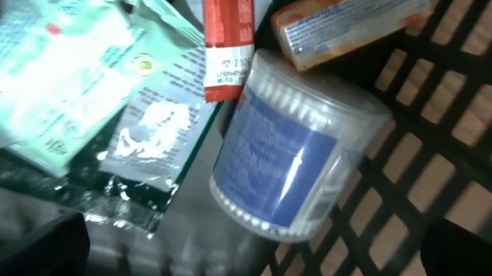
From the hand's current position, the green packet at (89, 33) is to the left.
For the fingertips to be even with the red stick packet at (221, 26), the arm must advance 11.8 cm.
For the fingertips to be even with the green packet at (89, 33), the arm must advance 9.8 cm.
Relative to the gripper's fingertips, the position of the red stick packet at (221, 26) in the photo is higher.
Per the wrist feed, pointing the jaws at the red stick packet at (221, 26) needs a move up.
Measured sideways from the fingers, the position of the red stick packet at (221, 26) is 2.1 cm to the left.
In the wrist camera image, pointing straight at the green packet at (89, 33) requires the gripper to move up.
